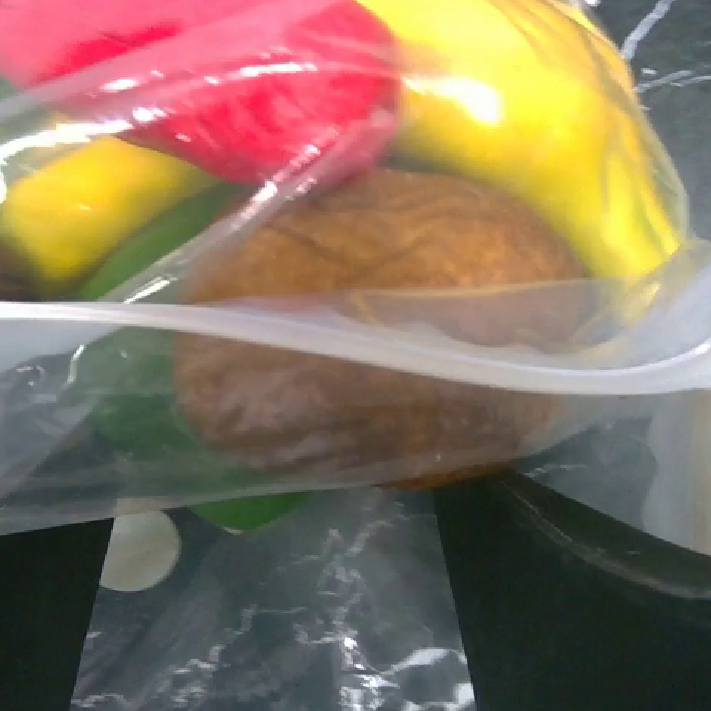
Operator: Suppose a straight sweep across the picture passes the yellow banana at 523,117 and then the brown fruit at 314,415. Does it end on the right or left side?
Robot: left
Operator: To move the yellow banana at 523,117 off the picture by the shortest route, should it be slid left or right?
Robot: right
